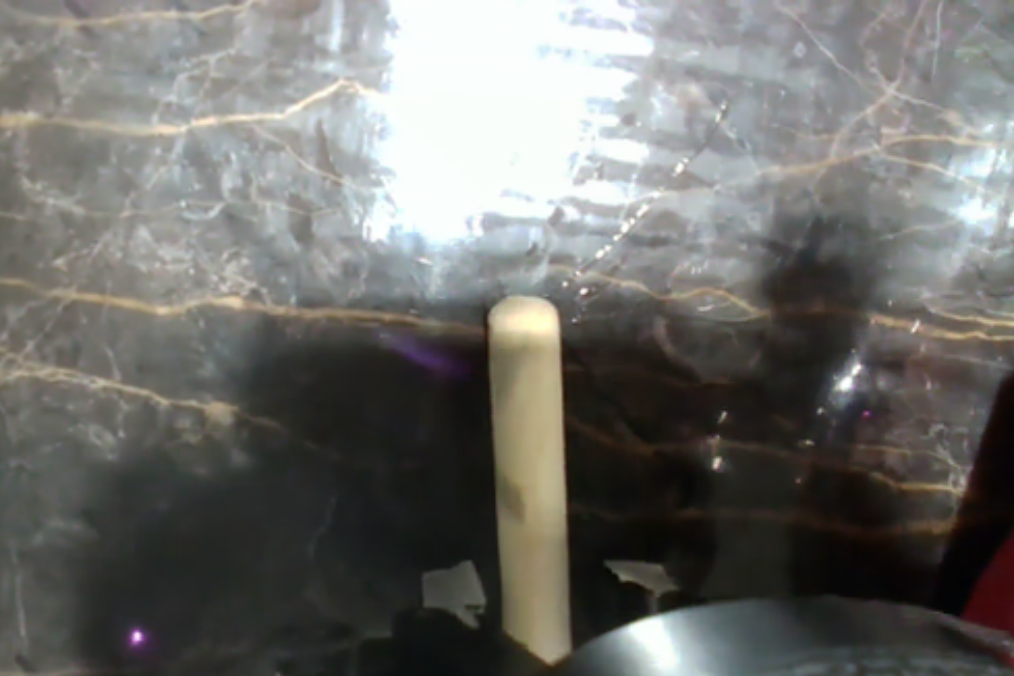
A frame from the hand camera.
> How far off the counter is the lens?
8 inches
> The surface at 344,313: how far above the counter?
0 inches
